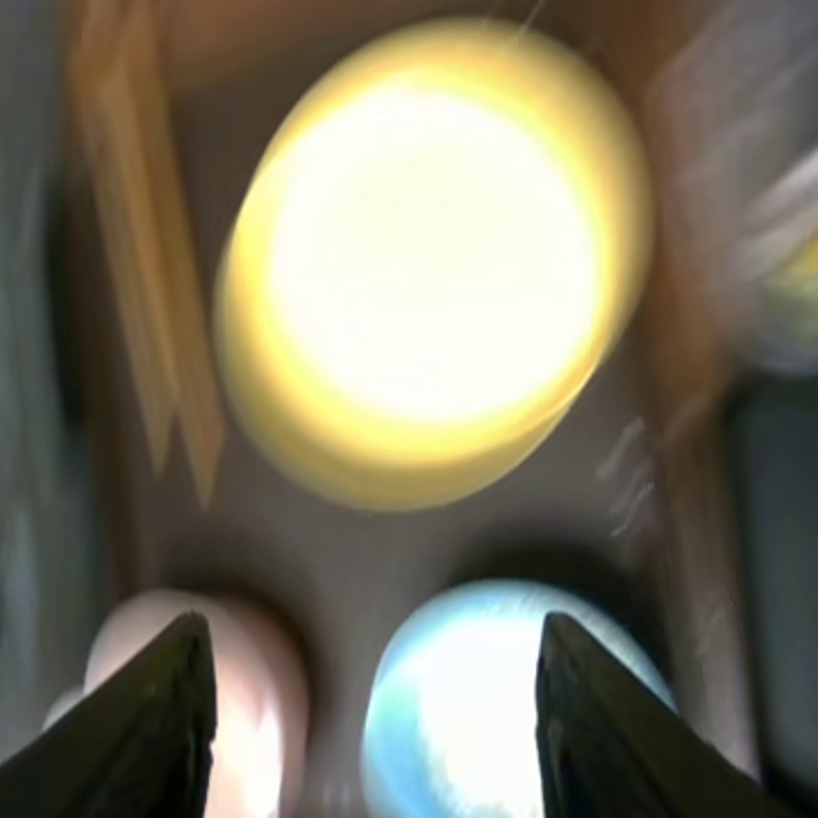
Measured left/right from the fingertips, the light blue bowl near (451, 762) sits 4 cm to the right.
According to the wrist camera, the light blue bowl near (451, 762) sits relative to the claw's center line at 20 cm down.
